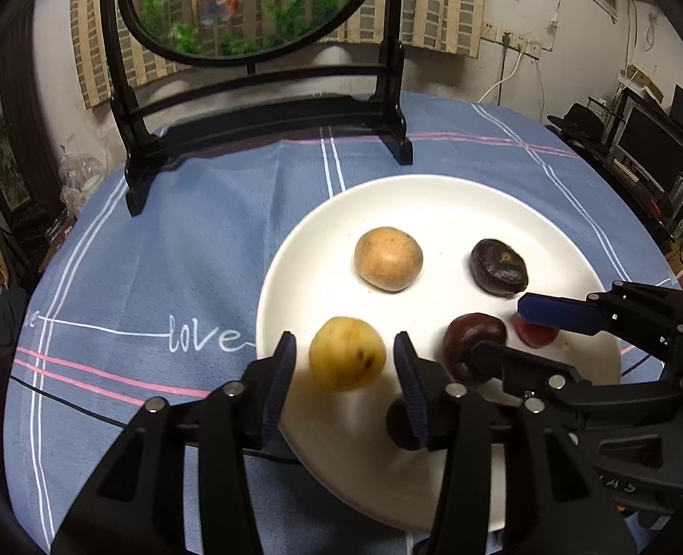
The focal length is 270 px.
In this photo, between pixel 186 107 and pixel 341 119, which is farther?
pixel 186 107

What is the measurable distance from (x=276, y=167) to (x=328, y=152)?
0.072 m

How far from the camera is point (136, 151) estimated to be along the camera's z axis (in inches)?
9.66

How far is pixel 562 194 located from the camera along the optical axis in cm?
25.8

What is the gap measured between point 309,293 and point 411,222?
103mm

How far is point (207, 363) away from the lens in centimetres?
14.3

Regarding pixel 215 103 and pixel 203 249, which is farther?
pixel 215 103

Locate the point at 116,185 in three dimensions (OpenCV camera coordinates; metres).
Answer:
(-0.321, -0.127, 0.274)

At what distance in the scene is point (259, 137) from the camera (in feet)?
1.085

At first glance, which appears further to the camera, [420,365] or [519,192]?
[519,192]

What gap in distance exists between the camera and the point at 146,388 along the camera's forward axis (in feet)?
0.446

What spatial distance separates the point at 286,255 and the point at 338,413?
0.317 ft

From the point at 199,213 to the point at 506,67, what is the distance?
1203 millimetres

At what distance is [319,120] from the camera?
30.3cm

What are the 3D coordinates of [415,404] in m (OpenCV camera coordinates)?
(0.024, 0.042, 0.082)

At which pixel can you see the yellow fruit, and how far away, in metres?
(347, 360), 0.120 metres

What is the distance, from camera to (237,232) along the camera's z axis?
21.5cm

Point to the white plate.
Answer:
(566, 235)

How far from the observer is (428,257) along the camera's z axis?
0.198 m
